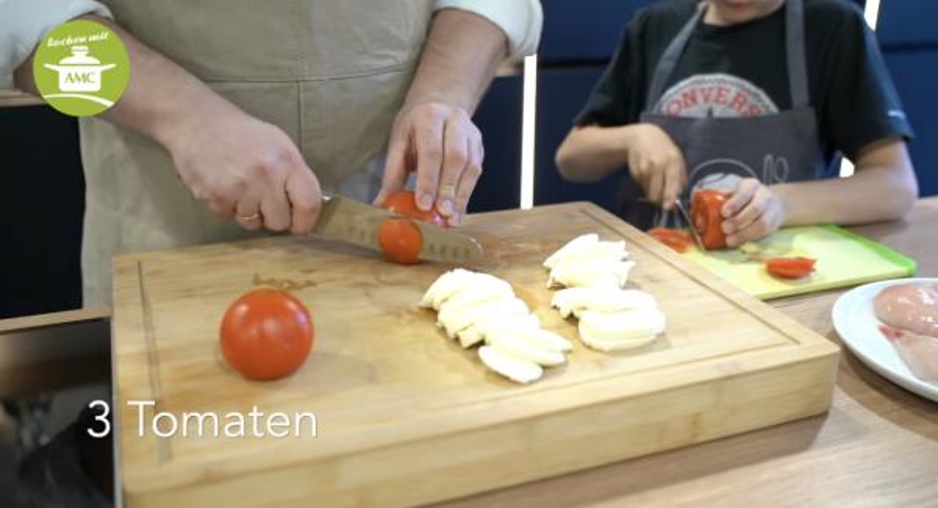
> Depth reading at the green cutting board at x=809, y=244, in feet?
~5 ft.
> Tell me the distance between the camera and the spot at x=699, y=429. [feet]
~3 ft.
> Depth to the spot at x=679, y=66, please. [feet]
~6 ft.
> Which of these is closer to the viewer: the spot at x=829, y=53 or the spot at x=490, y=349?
The spot at x=490, y=349.
